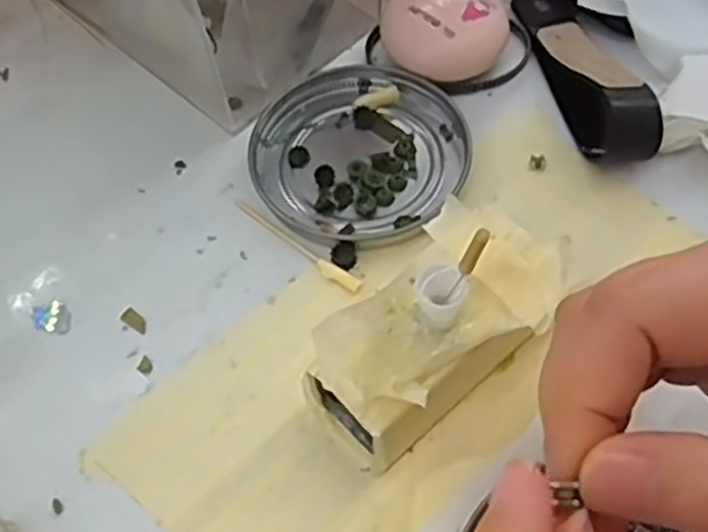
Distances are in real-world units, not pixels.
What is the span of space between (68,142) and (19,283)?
6.3 centimetres

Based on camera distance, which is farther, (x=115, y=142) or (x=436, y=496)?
(x=115, y=142)

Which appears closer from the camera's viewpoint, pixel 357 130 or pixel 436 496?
pixel 436 496

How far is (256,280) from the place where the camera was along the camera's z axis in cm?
28.1

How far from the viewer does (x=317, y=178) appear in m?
0.298

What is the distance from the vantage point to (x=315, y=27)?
328 mm

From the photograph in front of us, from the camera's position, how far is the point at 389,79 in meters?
0.318

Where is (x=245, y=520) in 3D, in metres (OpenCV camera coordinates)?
(-0.032, 0.075, 0.237)

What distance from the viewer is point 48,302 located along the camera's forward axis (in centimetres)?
28.3

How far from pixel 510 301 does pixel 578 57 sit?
0.421 feet

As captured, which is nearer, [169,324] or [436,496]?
[436,496]

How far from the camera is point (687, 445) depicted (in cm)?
15.3

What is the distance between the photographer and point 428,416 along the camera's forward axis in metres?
0.249

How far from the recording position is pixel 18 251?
29.5cm

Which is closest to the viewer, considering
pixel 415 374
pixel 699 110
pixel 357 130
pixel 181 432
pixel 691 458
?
pixel 691 458

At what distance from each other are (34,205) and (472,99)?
6.69 inches

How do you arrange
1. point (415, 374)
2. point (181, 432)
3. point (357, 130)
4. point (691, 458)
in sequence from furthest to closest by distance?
point (357, 130) > point (181, 432) > point (415, 374) > point (691, 458)

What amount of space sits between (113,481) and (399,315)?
10.1 centimetres

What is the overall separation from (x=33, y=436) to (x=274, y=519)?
8.2 cm

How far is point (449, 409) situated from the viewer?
0.250 metres

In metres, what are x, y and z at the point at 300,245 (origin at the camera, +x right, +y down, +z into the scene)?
(-0.019, -0.007, 0.286)

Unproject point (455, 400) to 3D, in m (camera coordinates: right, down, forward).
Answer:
(0.032, 0.042, 0.250)

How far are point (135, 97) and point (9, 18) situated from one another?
0.252 ft
